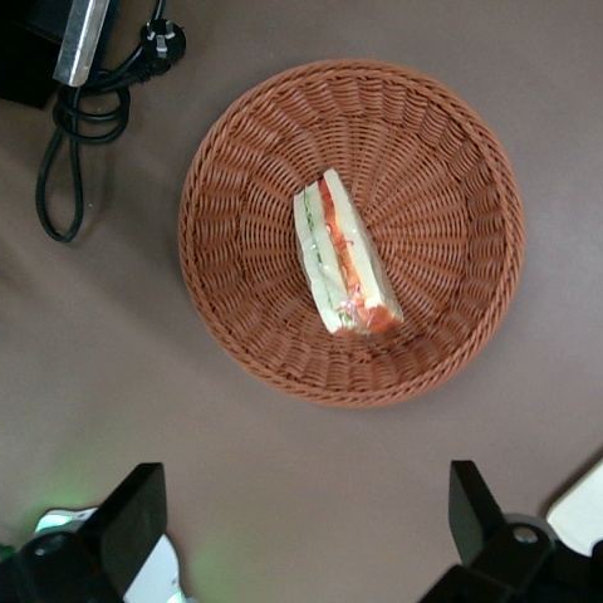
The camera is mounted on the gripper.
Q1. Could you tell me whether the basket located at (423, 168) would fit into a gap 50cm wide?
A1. yep

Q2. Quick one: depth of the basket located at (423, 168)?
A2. around 432mm

